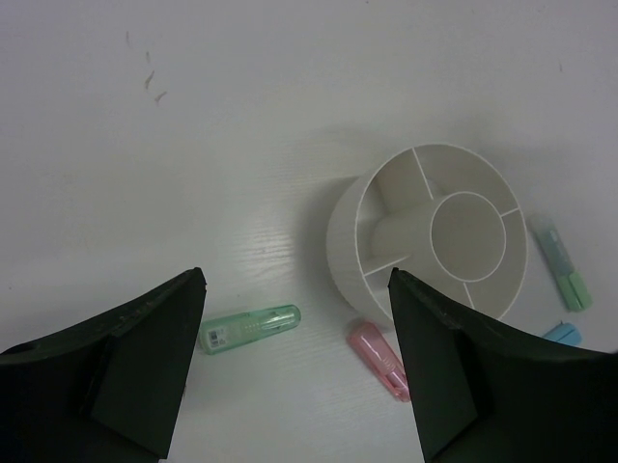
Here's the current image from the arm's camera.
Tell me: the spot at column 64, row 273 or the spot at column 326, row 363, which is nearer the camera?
The spot at column 64, row 273
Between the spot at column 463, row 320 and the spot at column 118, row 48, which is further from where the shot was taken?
The spot at column 118, row 48
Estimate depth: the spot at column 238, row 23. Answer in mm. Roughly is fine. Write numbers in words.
Three hundred fifty-three millimetres
